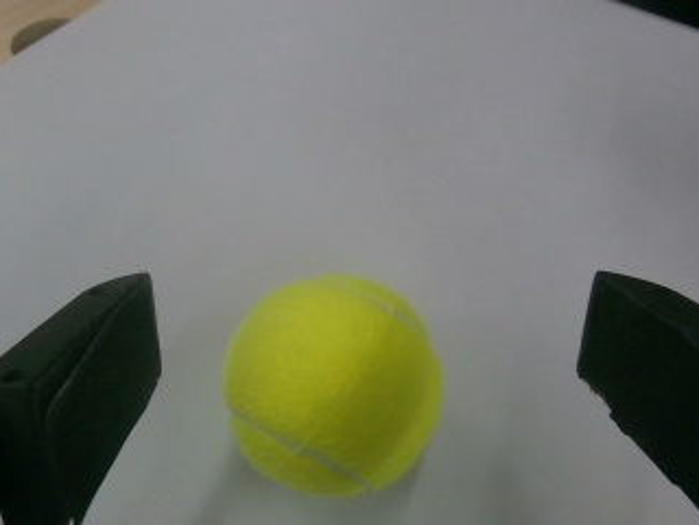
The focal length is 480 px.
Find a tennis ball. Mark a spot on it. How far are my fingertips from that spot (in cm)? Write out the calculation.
Where the fingertips would meet: pixel (359, 294), depth: about 11.4 cm
Tennis ball: pixel (333, 370), depth: about 12.1 cm
Forward = object depth - fingertip depth = 12.1 - 11.4 = 0.7 cm
Right of the fingertips: about -0.6 cm
Down from the fingertips: about 2.0 cm
Distance = sqrt(forward^2 + right^2 + down^2) = sqrt(0.7^2 + (-0.6)^2 + 2.0^2) = 2.2 cm
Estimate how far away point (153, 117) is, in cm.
24.0
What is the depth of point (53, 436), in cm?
6.1
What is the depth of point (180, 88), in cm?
25.2
